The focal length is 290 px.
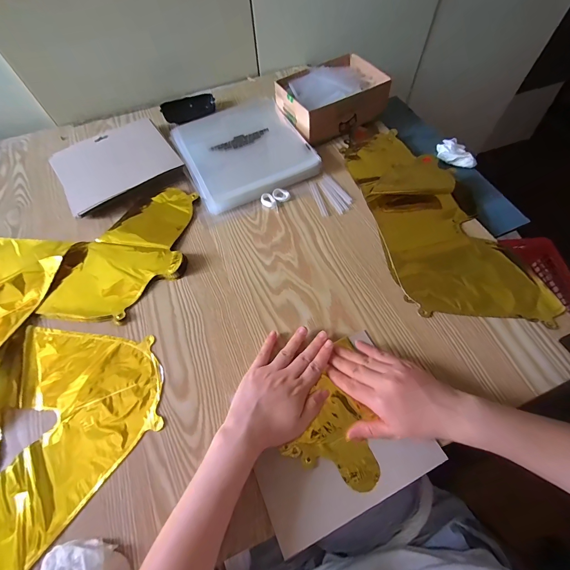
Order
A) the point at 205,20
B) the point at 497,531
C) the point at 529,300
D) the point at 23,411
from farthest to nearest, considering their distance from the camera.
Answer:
the point at 205,20 → the point at 497,531 → the point at 529,300 → the point at 23,411

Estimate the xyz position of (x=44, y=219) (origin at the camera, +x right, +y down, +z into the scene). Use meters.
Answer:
(-0.428, -0.117, 0.519)

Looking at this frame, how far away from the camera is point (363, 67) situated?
0.584 metres

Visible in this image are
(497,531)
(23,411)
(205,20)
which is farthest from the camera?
(205,20)

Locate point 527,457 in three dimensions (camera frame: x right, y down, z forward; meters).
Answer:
(0.245, 0.174, 0.295)

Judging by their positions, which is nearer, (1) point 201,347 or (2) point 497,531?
(1) point 201,347

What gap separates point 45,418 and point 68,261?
0.239m

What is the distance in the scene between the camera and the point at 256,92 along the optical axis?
688 mm

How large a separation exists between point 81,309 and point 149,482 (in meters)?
0.254

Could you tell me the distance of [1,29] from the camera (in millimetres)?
512

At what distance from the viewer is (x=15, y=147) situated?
0.603m

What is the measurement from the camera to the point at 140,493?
1.046 ft

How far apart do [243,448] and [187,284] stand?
0.247 metres

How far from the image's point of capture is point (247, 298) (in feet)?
1.390

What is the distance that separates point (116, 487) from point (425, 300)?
0.442m

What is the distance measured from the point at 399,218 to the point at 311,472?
1.293 feet

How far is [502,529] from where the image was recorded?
52.7 centimetres

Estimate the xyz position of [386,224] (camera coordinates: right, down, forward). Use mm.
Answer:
(168, -99, 481)

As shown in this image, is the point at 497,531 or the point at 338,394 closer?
the point at 338,394

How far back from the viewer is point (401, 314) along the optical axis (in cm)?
40.1

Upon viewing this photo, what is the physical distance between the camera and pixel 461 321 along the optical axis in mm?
394

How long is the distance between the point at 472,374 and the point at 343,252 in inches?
9.18

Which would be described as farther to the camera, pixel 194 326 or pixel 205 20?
pixel 205 20
